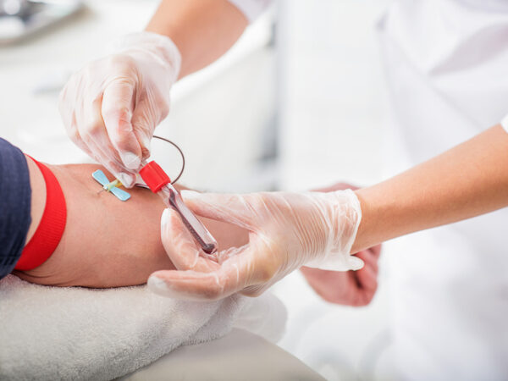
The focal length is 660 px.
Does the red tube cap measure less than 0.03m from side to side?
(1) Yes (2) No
1
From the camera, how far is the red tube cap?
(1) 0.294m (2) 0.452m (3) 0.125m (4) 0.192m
2
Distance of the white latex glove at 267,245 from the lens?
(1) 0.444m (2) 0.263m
1
